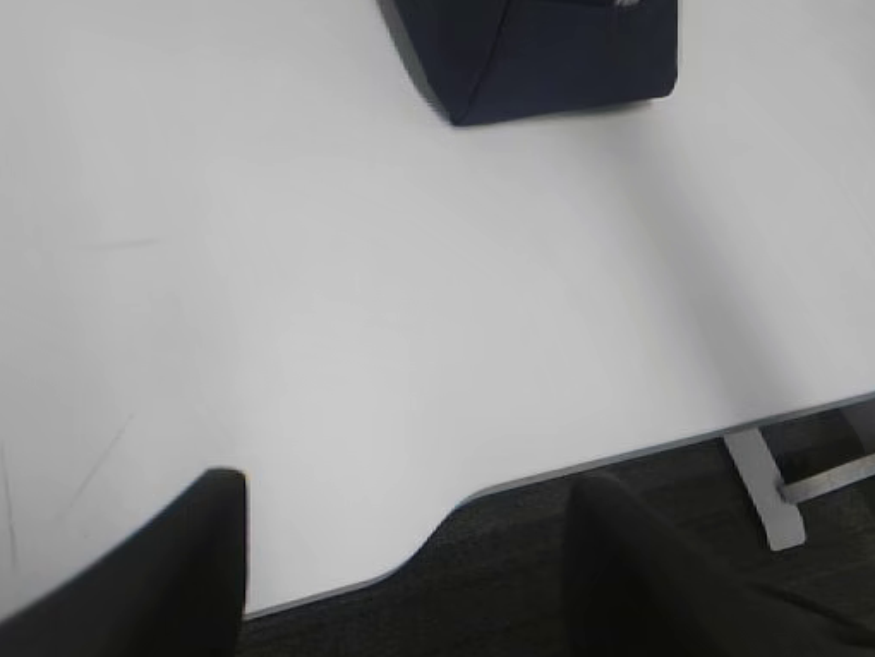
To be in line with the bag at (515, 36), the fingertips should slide 5.2 cm right.
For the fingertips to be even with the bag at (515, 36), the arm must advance 34.1 cm.
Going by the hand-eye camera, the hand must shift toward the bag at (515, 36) up.
